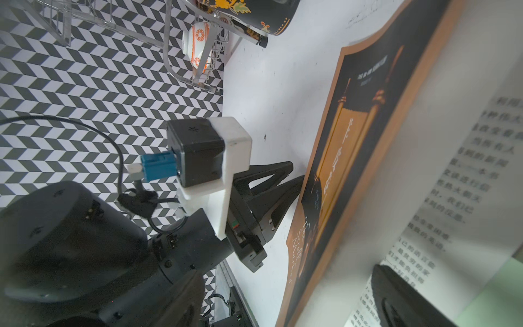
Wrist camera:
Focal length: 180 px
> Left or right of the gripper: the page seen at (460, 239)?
Relative to my fingers, the page seen at (460, 239) is on my right.
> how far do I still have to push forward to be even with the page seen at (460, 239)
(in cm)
Along the tool axis, the page seen at (460, 239) sits beyond the tool tip by 1.1 centimeters.
